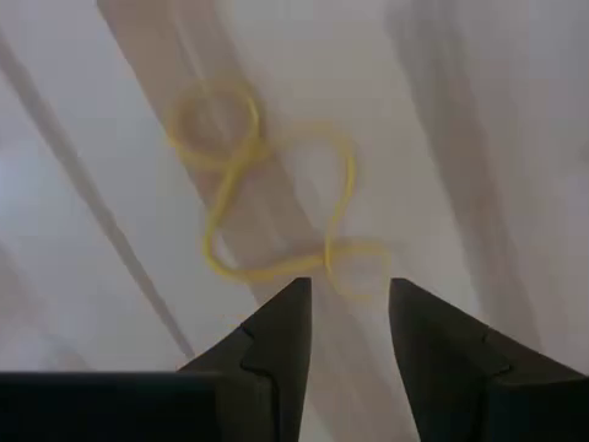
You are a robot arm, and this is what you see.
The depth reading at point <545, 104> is 145 mm.
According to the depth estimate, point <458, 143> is 151 mm from the camera.
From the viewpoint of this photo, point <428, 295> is 91 mm away.
